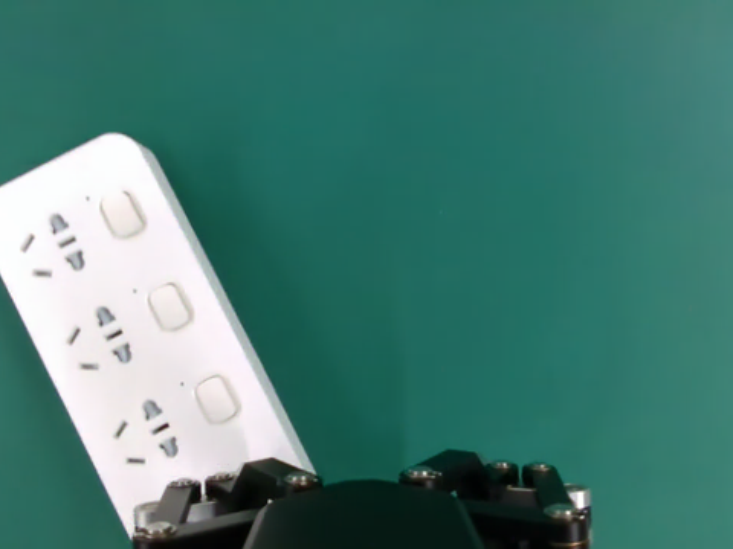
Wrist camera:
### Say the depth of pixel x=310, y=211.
Approximately 12.2 inches

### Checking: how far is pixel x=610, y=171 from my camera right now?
Approximately 12.3 inches

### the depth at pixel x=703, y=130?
Approximately 12.4 inches

